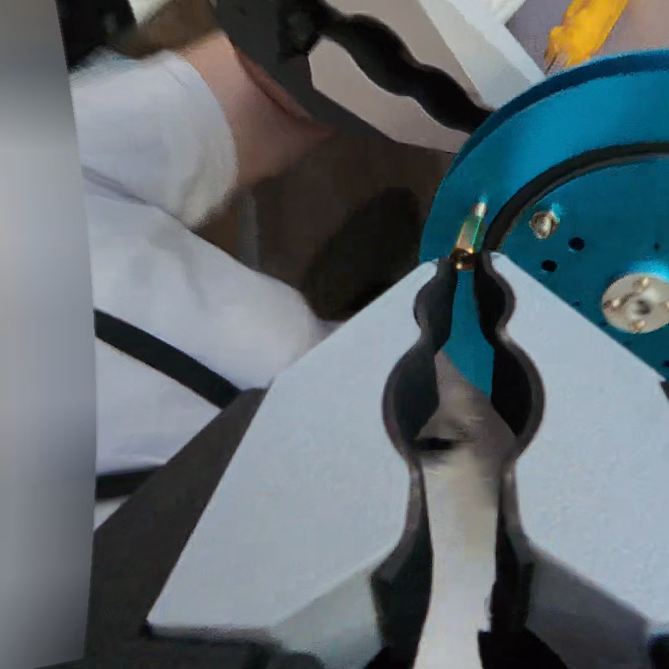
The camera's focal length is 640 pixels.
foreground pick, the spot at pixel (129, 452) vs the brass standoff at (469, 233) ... brass standoff at (469, 233)
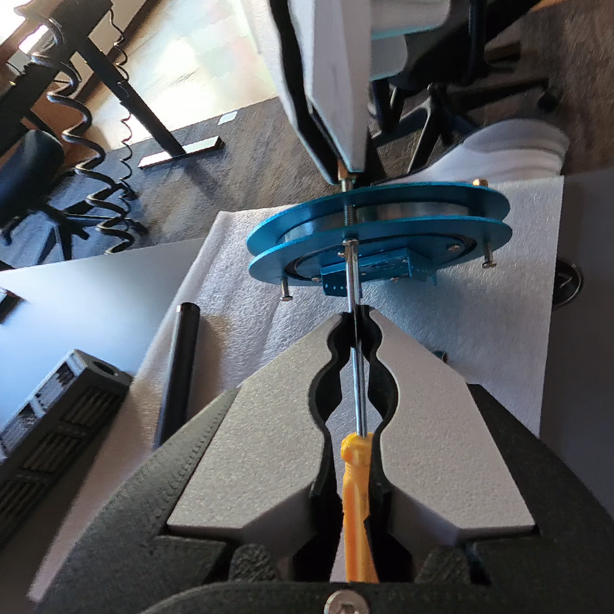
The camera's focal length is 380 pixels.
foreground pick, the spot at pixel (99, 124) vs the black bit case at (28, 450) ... black bit case at (28, 450)
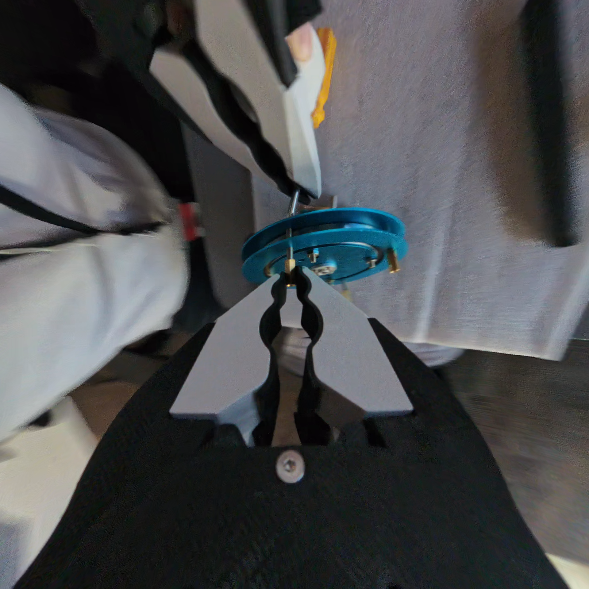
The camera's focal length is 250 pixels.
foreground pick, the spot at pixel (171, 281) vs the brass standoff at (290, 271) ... brass standoff at (290, 271)
